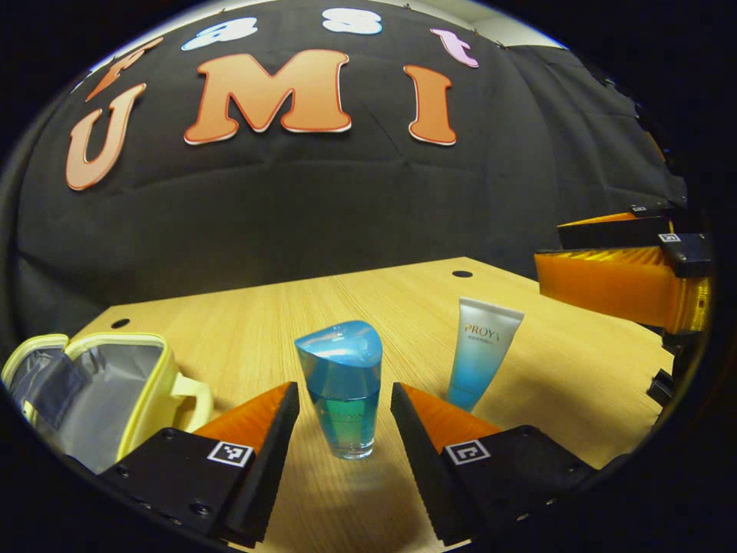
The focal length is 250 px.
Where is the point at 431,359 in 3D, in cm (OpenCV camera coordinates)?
(8.7, 12.4, 30.5)

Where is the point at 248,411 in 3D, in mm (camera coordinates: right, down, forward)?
(-57, 76, 93)

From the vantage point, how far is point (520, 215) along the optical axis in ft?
2.235

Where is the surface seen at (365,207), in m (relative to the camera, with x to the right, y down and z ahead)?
(-0.006, -0.189, 0.574)

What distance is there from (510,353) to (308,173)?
546mm

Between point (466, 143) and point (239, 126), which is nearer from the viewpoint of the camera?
point (239, 126)

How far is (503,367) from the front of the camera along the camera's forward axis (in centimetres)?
26.9

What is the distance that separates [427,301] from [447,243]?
0.302 meters

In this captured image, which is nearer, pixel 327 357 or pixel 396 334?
pixel 327 357

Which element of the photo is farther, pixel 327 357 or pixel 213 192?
pixel 213 192

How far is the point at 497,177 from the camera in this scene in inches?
25.15

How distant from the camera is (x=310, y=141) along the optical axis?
458 millimetres

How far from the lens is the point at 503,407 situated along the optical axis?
20.3 centimetres

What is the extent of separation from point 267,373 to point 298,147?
0.502 m

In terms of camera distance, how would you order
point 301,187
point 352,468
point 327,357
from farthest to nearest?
point 301,187 > point 352,468 > point 327,357

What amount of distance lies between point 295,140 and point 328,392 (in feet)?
1.785

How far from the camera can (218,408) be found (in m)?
0.206

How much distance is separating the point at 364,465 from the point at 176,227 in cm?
61.4

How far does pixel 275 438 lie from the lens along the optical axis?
0.246 feet

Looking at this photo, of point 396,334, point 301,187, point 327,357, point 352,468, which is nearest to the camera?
point 327,357

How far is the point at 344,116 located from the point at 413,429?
0.612m

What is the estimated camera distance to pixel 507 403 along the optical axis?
8.17 inches

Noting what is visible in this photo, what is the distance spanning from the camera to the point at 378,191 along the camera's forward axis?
56.6 cm
